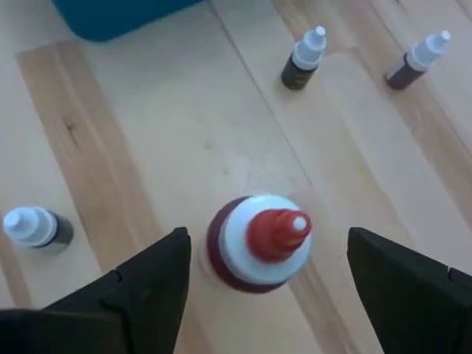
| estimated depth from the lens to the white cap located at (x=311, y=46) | 19cm |
